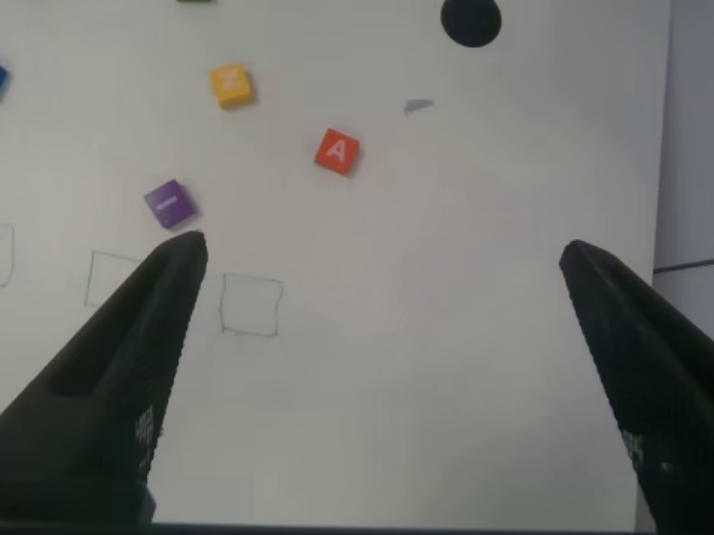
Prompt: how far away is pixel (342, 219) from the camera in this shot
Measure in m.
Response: 0.427 meters

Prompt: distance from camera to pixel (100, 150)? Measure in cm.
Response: 40.7 centimeters

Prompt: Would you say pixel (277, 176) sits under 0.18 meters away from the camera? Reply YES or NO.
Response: NO

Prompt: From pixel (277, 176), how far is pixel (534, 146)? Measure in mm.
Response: 241 millimeters

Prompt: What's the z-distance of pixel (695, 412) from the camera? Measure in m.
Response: 0.082 meters

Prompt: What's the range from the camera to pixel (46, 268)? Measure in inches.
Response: 15.4 inches

